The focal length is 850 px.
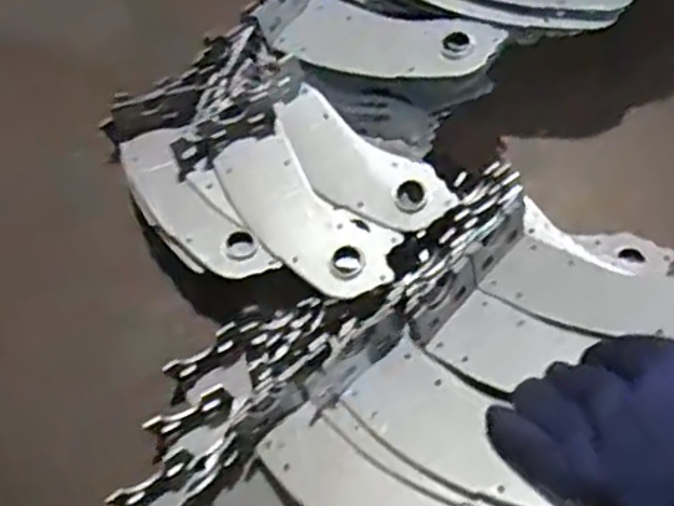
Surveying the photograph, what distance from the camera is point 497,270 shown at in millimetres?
614

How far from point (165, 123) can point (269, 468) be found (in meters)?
0.298

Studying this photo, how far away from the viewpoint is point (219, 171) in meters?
0.663

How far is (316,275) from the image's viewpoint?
622 mm

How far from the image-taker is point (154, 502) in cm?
59.8

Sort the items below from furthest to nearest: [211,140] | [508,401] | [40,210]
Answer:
[40,210], [211,140], [508,401]

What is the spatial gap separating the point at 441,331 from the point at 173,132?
0.276 m

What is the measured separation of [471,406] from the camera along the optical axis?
545 millimetres

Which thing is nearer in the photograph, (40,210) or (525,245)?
(525,245)

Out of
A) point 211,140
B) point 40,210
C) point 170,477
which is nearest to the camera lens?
point 170,477

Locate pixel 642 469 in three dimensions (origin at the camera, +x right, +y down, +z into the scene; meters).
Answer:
(0.157, 0.111, 0.441)

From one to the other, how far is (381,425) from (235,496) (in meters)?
0.112

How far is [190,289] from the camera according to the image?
2.211ft

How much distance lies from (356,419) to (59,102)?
51.0 cm

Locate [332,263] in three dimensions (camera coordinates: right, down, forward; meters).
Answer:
(-0.003, 0.007, 0.625)

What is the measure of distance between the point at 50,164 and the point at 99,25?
15.6cm

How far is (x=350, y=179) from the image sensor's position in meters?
0.660

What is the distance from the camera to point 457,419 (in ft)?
1.786

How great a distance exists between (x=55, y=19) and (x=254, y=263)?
42.5 cm

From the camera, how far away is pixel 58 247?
0.854 m

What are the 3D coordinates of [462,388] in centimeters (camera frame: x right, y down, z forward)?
(8.1, 8.7, 55.5)

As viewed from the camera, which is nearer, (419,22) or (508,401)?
(508,401)
